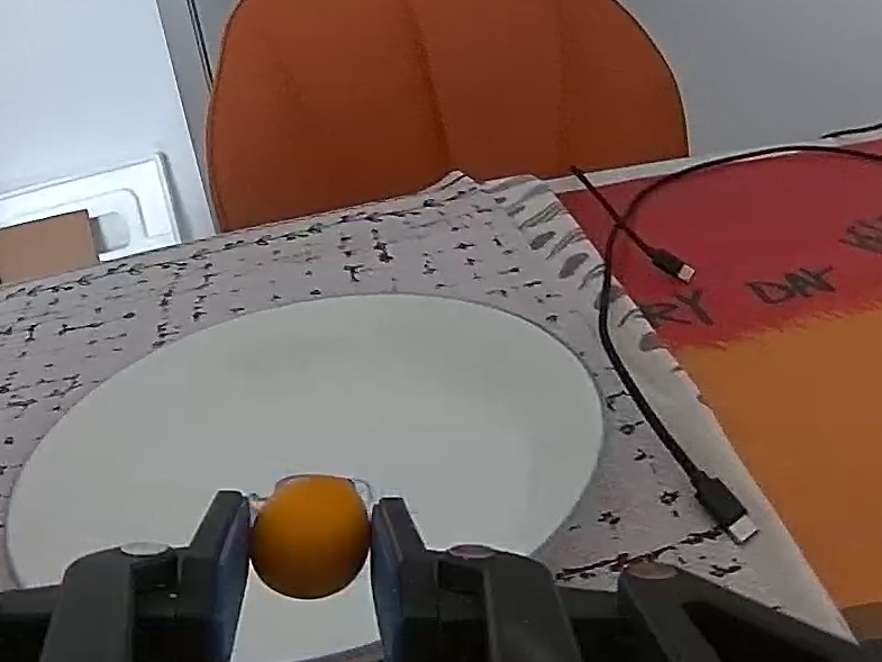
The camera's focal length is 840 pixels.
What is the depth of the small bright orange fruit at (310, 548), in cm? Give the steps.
Actual size ~ 1.9 cm
Edges: (310, 474), (310, 599)
Apparent size = 599 - 474 = 125 px
Depth = focal length * actual size / apparent size = 840 * 1.9 / 125 = 12.8 cm
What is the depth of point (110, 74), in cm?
171.7
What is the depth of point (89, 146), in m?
1.780
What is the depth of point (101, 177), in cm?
179.0
